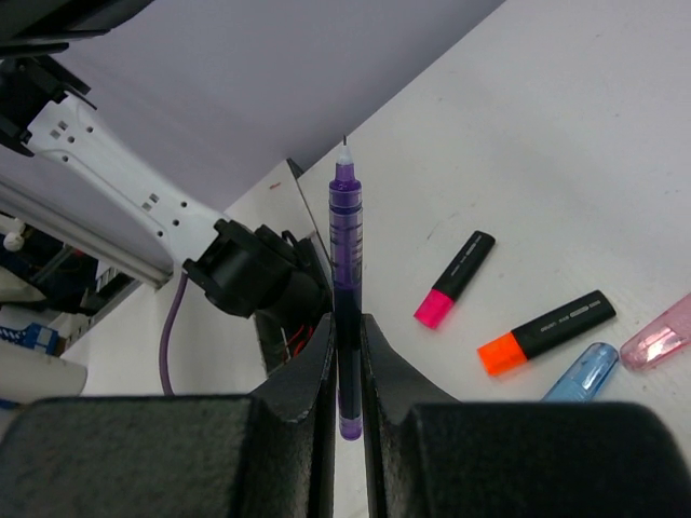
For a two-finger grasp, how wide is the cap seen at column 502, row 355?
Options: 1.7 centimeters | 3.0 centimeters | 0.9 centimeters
3.0 centimeters
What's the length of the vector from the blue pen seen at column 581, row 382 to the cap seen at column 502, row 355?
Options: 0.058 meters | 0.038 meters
0.058 meters
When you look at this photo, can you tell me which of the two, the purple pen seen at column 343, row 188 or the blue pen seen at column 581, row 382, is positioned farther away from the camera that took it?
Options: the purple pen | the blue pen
the blue pen
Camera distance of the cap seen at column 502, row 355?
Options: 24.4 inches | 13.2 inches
13.2 inches
